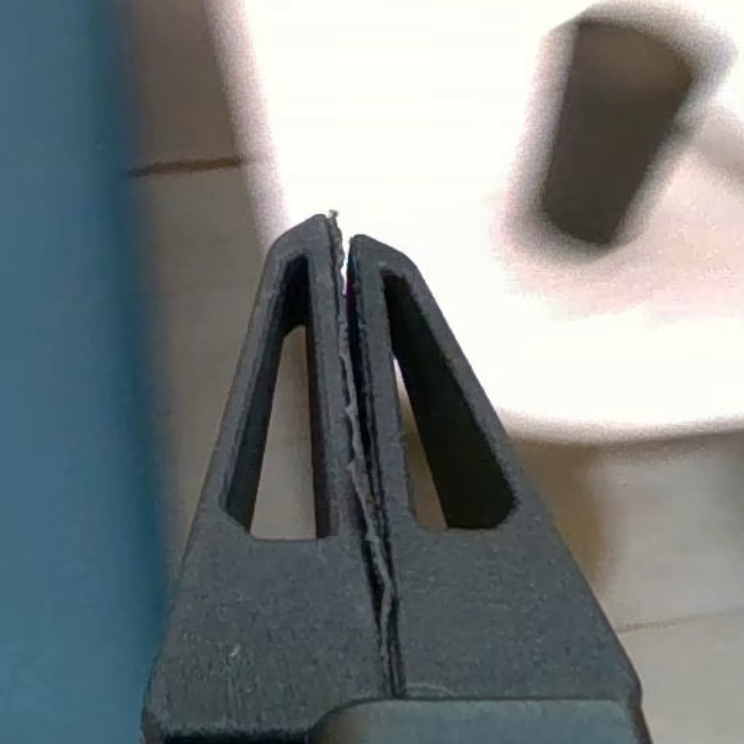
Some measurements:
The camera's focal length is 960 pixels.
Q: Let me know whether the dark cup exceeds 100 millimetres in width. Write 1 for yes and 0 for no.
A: 0
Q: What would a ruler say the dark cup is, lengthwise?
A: 111 millimetres
